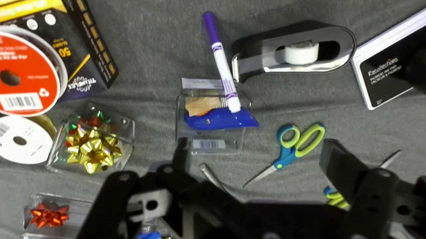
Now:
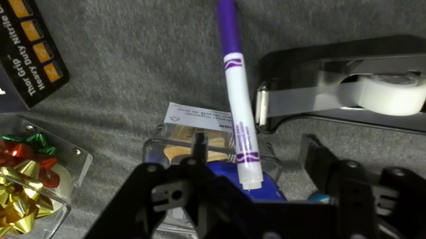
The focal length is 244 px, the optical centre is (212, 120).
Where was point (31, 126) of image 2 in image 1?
[93, 107]
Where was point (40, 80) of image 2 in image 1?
[108, 73]
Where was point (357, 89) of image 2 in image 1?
[284, 53]
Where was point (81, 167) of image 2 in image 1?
[127, 131]
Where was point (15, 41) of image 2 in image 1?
[97, 52]
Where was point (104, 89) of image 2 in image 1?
[140, 76]
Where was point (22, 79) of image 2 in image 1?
[103, 73]
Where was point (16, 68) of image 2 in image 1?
[100, 67]
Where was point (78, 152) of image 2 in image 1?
[124, 121]
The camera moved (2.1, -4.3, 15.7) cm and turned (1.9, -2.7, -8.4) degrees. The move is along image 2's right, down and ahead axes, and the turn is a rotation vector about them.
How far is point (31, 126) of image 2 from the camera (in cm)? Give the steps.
In image 1: (93, 107)
Lens distortion: small
With the camera's turn undone = (93, 107) rotated by (-1.9, 2.7, 8.4) degrees = (110, 99)
Disparity in x = 110 - 31 = 79 px
Pixels from centre = 110 - 212 = -102 px
Depth = (focal length * move right - pixels from centre * move ahead) / disparity = (244 * 2.1 - (-102) * 15.7) / 79 = (512.4 - (-1601.4)) / 79 = 2113.8 / 79 = 26.8 cm
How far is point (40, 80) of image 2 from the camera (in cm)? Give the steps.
In image 1: (108, 73)
Lens distortion: small
With the camera's turn undone = (108, 73) rotated by (-1.9, 2.7, 8.4) degrees = (129, 69)
Disparity in x = 129 - 40 = 89 px
Pixels from centre = 129 - 212 = -83 px
Depth = (focal length * move right - pixels from centre * move ahead) / disparity = (244 * 2.1 - (-83) * 15.7) / 89 = (512.4 - (-1303.1)) / 89 = 1815.5 / 89 = 20.4 cm
